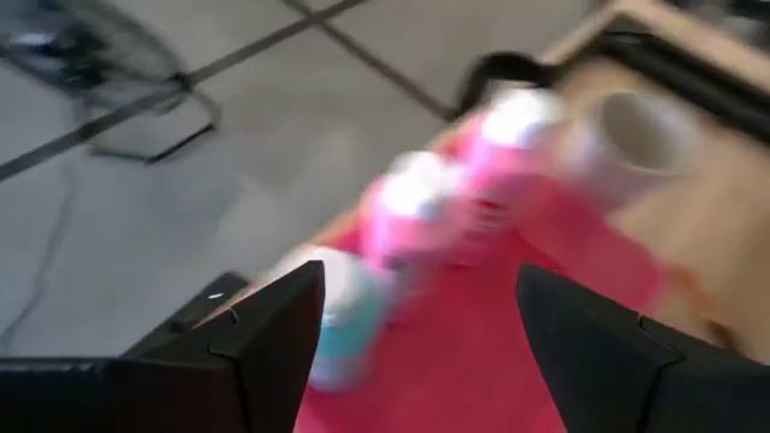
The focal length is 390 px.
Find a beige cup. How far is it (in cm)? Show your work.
Pixel: (645, 122)
Endpoints: (600, 99), (648, 189)
Span in the image = sqrt((648 - 600)^2 + (189 - 99)^2) = 102 px
True span: about 7.8 cm
Depth = focal length * true span / span in the image = 390 * 7.8 / 102 = 29.8 cm
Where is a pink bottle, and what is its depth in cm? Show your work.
Pixel: (507, 158)
Endpoints: (463, 168), (539, 187)
Span in the image = sqrt((539 - 463)^2 + (187 - 168)^2) = 78 px
True span: about 4.8 cm
Depth = focal length * true span / span in the image = 390 * 4.8 / 78 = 24.0 cm
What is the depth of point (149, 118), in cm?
149.0
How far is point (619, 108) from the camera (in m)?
0.308
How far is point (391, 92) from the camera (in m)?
1.703
